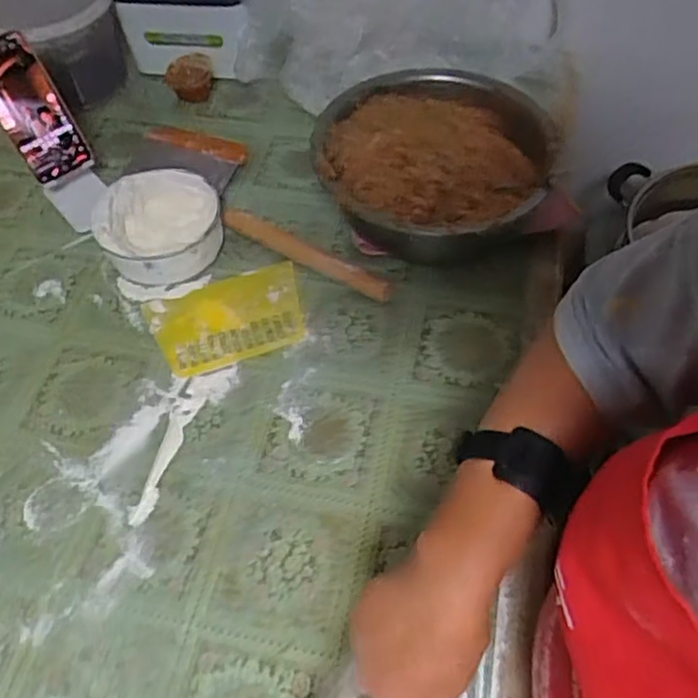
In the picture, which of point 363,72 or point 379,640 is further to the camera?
point 363,72

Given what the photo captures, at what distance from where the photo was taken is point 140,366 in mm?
689

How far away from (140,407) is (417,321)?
302 millimetres

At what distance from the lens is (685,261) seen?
341 mm

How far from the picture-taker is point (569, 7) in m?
0.902

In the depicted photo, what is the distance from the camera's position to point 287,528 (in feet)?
1.938

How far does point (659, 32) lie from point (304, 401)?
0.745m

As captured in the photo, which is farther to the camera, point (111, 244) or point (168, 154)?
point (168, 154)

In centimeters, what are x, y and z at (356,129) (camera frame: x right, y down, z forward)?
(0.9, -24.8, 74.8)

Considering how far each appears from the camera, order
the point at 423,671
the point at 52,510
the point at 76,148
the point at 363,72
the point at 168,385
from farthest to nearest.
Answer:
the point at 363,72, the point at 76,148, the point at 168,385, the point at 52,510, the point at 423,671

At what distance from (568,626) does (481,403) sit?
33.5 cm

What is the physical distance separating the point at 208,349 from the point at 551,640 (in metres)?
0.430

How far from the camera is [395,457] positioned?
622 mm

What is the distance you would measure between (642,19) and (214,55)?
1.940ft

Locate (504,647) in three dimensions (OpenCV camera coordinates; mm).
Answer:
(124, 238, 525)

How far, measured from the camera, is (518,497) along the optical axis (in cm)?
38.6

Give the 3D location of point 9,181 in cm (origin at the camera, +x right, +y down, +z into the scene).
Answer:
(-44.0, -21.7, 85.5)

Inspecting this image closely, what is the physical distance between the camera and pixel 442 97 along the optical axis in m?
0.779

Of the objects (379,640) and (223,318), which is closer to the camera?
(379,640)

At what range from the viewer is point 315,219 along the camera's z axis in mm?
801

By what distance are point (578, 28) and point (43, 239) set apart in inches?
29.91

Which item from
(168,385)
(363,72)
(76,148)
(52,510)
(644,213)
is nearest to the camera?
(52,510)

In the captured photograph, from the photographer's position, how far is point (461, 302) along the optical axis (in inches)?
28.55
